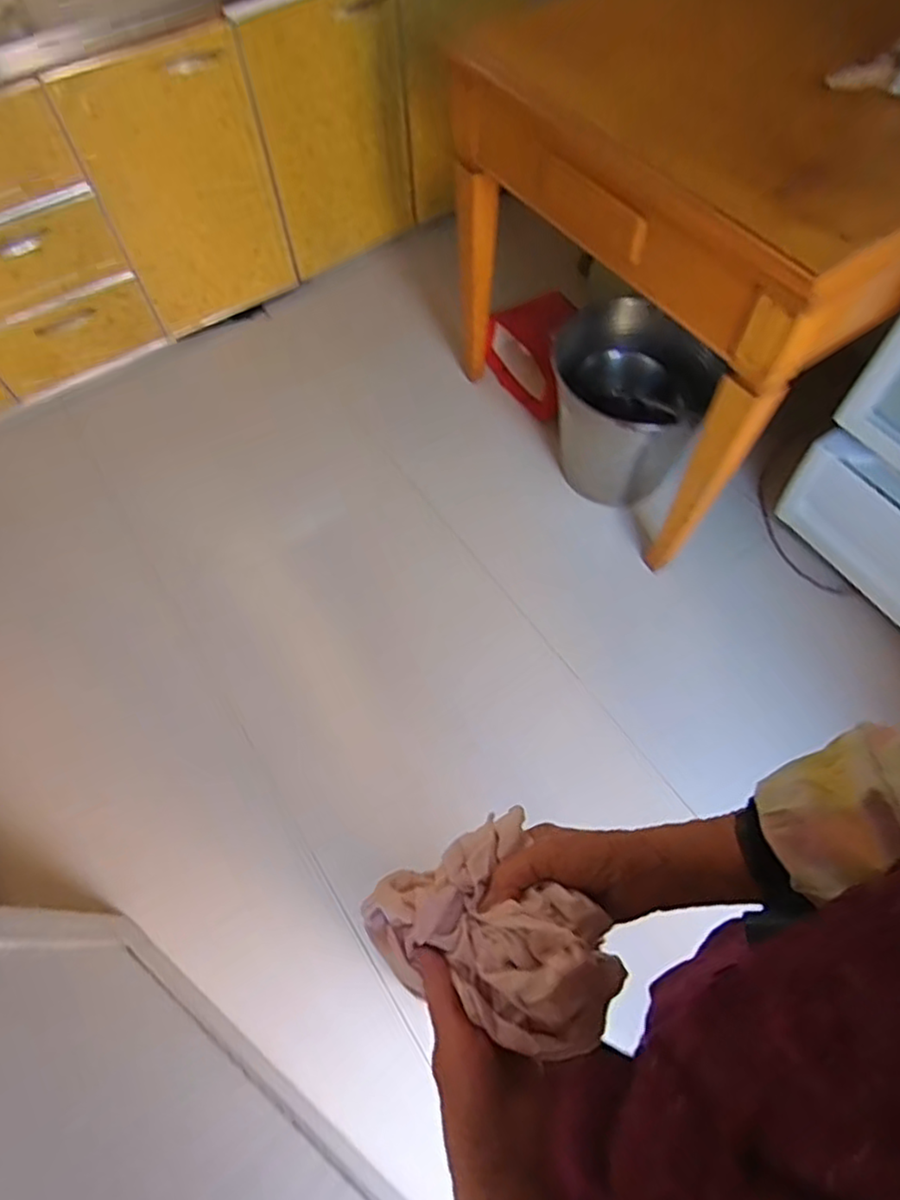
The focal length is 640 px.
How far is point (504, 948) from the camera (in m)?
0.37
